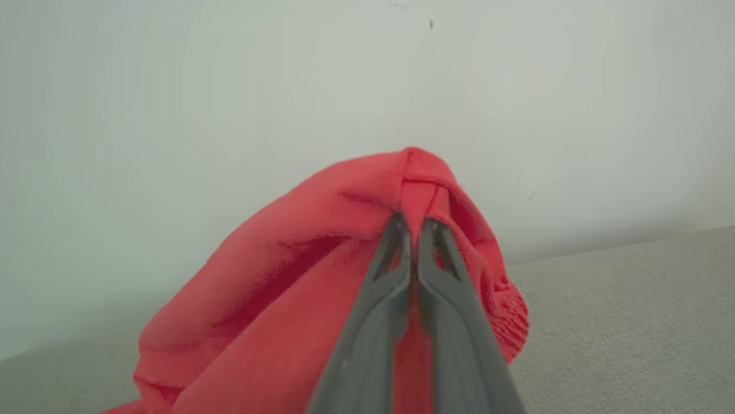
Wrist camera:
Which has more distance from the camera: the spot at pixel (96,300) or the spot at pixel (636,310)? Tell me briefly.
The more distant is the spot at pixel (96,300).
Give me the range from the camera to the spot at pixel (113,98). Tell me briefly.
Depth: 371 millimetres.
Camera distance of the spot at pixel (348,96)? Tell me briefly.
Depth: 397 millimetres.
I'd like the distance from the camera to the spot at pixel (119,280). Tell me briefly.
About 504 millimetres.
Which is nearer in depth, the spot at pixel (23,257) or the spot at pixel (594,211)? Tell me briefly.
The spot at pixel (23,257) is nearer.
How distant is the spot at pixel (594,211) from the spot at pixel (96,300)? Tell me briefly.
approx 683 millimetres
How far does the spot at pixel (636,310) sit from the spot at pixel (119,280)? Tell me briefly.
About 588 millimetres, straight-line.
